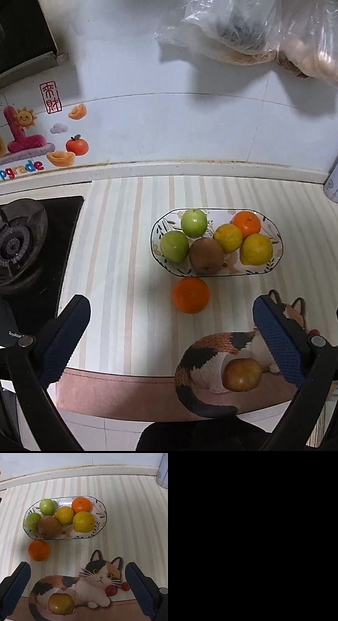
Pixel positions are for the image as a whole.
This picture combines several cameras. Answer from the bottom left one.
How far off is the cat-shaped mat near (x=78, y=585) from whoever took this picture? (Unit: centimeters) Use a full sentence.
The distance between the lens and the cat-shaped mat near (x=78, y=585) is 33.5 cm.
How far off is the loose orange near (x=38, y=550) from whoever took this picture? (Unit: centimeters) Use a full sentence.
The distance between the lens and the loose orange near (x=38, y=550) is 34.7 cm.
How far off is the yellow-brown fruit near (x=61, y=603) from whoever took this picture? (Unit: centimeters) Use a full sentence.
The distance between the lens and the yellow-brown fruit near (x=61, y=603) is 26.5 cm.
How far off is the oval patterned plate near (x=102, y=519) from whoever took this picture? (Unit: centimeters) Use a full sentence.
The distance between the lens and the oval patterned plate near (x=102, y=519) is 39.8 cm.
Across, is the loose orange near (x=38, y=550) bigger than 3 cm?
yes
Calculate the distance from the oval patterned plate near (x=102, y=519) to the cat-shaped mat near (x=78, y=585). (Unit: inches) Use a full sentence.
The real-world distance between the oval patterned plate near (x=102, y=519) and the cat-shaped mat near (x=78, y=585) is approximately 8.1 in.
